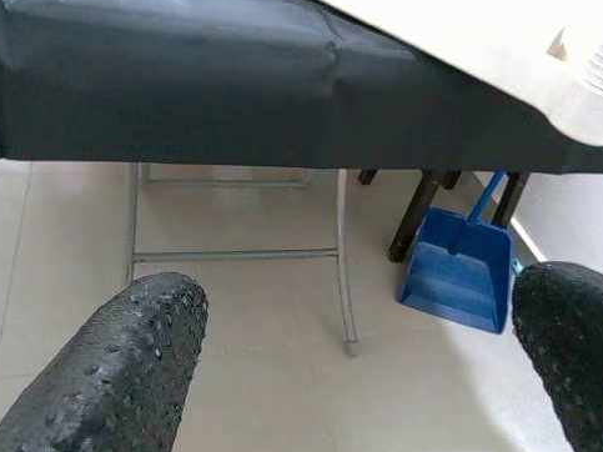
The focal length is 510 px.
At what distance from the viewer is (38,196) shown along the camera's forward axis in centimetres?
108.3

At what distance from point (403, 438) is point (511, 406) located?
0.229 metres

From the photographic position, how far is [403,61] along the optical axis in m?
0.351

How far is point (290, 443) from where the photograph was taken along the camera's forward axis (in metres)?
0.812

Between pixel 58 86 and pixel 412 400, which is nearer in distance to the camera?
pixel 58 86

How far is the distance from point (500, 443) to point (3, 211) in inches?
40.96

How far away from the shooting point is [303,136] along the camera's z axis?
14.12 inches

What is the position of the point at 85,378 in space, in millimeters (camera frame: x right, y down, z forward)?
(-27, 19, 64)

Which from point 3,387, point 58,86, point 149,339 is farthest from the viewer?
point 3,387

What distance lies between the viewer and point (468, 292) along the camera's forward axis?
3.473 ft

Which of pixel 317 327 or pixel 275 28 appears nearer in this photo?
pixel 275 28

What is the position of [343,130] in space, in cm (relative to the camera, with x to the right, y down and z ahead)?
(3.1, -6.8, 36.3)

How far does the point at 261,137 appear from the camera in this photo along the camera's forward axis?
1.151 feet

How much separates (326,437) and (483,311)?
43.0cm

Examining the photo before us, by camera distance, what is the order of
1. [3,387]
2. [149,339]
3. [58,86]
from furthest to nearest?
1. [3,387]
2. [58,86]
3. [149,339]

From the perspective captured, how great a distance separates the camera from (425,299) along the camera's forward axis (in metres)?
1.024

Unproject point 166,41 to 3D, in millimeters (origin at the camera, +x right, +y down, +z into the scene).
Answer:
(-79, -109, 308)

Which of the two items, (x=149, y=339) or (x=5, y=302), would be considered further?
(x=5, y=302)

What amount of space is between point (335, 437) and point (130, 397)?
835 mm

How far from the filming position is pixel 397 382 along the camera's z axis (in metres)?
0.910

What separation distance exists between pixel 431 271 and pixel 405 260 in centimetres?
6.9

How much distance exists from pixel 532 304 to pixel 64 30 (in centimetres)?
29.3

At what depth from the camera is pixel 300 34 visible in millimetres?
333
